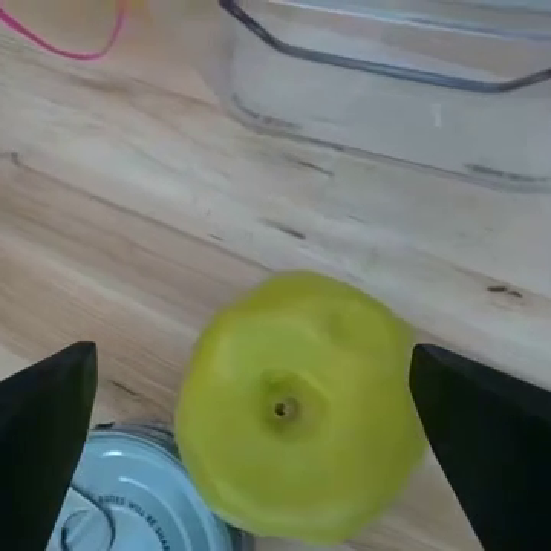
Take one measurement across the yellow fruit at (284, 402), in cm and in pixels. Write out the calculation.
Physical size ≈ 6.1 cm
Endpoints: (191, 371), (424, 449)
Apparent size = √((424 − 191)² + (449 − 371)²) = 246 px
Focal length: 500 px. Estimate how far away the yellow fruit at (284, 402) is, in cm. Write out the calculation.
Distance = focal length × physical size / apparent size = 500 × 6.1 / 246 = 12.4 cm
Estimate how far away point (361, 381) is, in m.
0.119
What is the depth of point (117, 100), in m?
0.221
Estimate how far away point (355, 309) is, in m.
0.126
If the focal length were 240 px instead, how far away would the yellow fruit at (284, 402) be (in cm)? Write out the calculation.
Distance = focal length × physical size / apparent size = 240 × 6.1 / 246 = 6.0 cm
